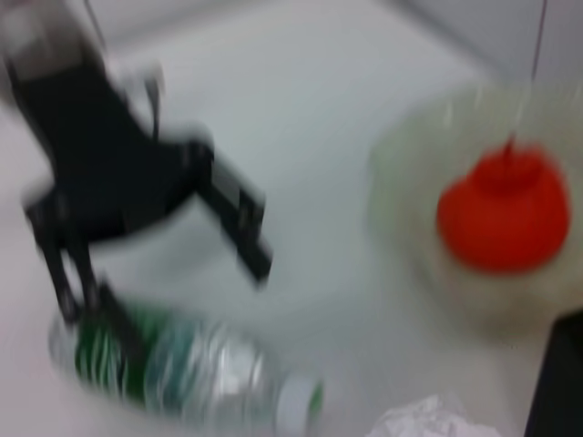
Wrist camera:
Q1. From the camera's view, does the fruit plate at pixel 400,182 sit to the right or to the left of the orange at pixel 501,209?
A1. Left.

Q2. Left or right: which way does the bottle travel to reach the orange at pixel 501,209 in this shot?
A2. Right.

Q3. Considering only the image's vertical axis, to reach the orange at pixel 501,209, which way does the bottle need to move?
A3. Up.

Q4. Where is the bottle vertically in the frame compared to the fruit plate at pixel 400,182, up or down?
A4. Down.

Q5. is a 20 centimetres opening between the fingers too small for the orange at pixel 501,209?
A5. Nope.

